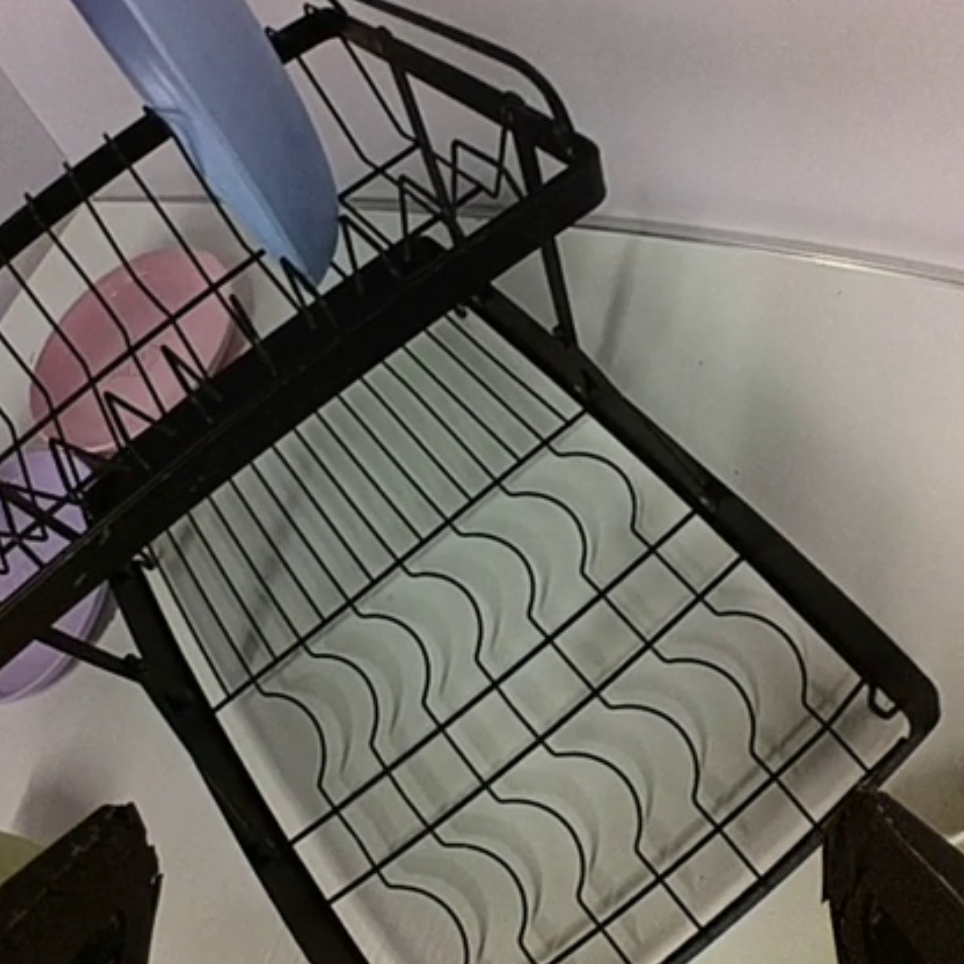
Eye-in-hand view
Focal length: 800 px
If this photo were cut into a left photo and a right photo, which one, left or right, would the blue plate at x=195, y=72 mostly fit into? Format: JSON
Answer: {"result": "left"}
If a curtain were drawn across the photo starting from the left edge, would the blue plate at x=195, y=72 be hidden before the centre is? Format: JSON
Answer: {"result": "yes"}
